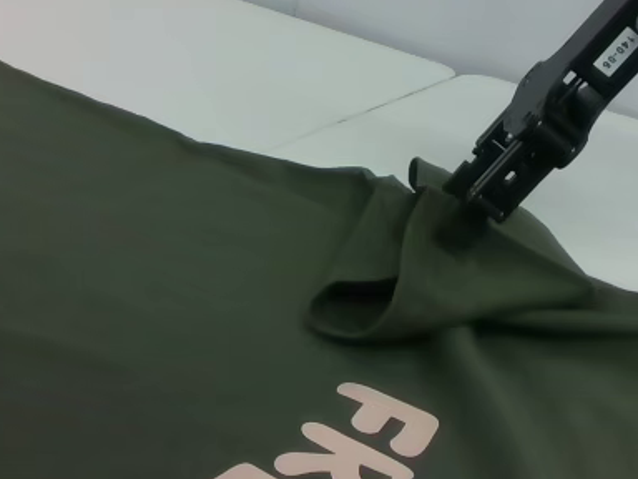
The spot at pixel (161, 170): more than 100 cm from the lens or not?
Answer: No
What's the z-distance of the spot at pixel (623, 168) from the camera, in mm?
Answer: 734 mm
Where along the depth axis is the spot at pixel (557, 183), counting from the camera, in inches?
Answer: 27.2 in
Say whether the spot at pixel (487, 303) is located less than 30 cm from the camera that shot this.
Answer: No
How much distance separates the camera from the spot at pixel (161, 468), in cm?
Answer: 37.2 cm
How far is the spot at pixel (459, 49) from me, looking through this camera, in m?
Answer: 0.918 m
